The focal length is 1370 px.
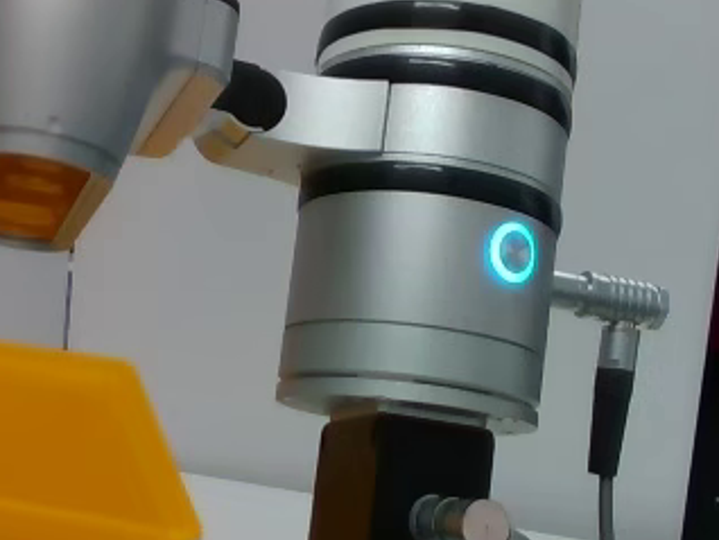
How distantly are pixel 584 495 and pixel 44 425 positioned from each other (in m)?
0.40

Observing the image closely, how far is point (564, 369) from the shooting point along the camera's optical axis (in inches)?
32.50

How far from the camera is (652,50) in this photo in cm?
80.6

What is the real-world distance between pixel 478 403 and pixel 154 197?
601 millimetres

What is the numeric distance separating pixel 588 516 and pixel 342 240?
55.6 centimetres

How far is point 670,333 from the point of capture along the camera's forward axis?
2.665ft

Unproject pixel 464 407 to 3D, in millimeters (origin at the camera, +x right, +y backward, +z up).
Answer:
(23, -300, -30)

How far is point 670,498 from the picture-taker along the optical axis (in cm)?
81.6

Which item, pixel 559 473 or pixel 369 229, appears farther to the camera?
pixel 559 473

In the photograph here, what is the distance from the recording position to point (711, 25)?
0.80 meters

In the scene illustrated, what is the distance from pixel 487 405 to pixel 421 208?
46 millimetres

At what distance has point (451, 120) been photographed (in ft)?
1.01

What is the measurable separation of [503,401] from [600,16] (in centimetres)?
54.6

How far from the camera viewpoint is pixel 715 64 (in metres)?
0.80

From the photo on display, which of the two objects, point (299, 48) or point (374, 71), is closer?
point (374, 71)

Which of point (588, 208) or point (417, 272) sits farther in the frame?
point (588, 208)

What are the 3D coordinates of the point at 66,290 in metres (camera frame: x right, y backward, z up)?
(-0.189, -0.892, -0.013)

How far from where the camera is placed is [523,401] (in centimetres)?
31.0

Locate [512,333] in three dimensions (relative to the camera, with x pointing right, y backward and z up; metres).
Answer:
(0.034, -0.308, -0.014)

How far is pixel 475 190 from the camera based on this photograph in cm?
30.8

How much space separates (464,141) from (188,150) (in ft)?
1.89
